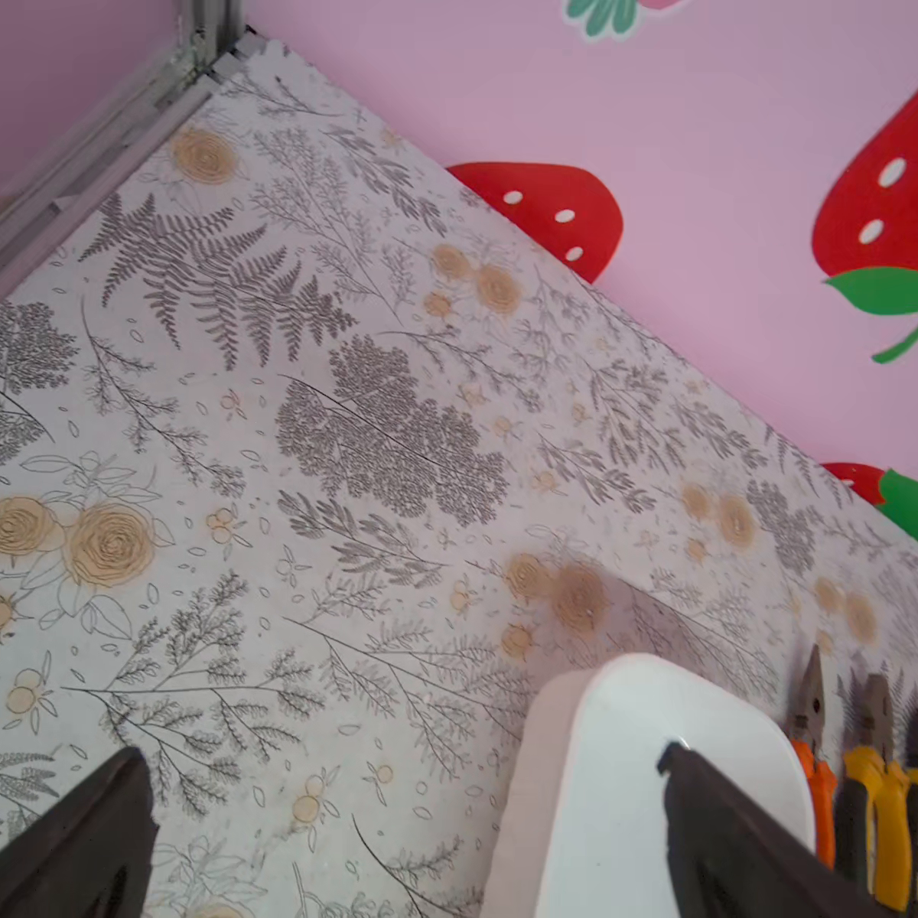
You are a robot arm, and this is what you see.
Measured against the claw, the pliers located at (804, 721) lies right.
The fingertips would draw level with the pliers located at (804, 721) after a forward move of 18.3 cm.
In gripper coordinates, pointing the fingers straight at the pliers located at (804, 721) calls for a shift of 26.5 cm to the right and 21.4 cm down.
